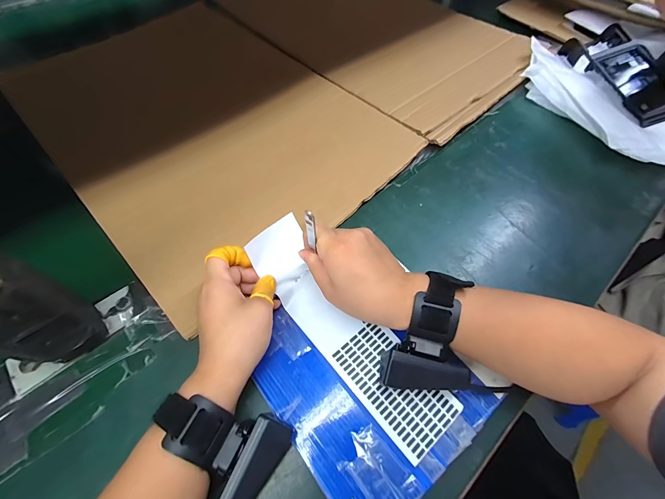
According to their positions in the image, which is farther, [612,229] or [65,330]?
[612,229]

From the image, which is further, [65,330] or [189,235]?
[189,235]

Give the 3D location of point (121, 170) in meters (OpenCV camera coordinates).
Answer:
(-0.280, -0.106, 0.415)

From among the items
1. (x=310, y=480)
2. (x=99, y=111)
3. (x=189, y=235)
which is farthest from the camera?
(x=99, y=111)

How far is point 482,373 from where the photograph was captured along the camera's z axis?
0.946ft

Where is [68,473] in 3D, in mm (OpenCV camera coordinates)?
(-210, 178, 248)

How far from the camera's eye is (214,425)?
0.214m

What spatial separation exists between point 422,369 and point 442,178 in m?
0.268

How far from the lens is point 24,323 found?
0.736 feet

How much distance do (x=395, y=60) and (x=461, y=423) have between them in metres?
0.723

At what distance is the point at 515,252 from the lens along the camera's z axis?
1.196ft

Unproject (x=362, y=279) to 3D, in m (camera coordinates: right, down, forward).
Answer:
(0.024, 0.024, 0.246)

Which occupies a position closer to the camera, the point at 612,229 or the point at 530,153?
the point at 612,229

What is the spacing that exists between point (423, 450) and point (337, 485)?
0.073m

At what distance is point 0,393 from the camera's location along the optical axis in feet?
0.910

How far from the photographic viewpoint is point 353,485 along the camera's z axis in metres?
0.243

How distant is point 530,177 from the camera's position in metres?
0.436

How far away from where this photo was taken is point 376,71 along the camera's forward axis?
0.720 m

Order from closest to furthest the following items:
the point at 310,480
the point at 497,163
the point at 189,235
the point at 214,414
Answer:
the point at 214,414
the point at 310,480
the point at 189,235
the point at 497,163

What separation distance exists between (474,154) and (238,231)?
0.343m

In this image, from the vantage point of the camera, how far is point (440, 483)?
0.252m

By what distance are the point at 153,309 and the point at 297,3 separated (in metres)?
0.727

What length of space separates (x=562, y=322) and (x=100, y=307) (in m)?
0.426
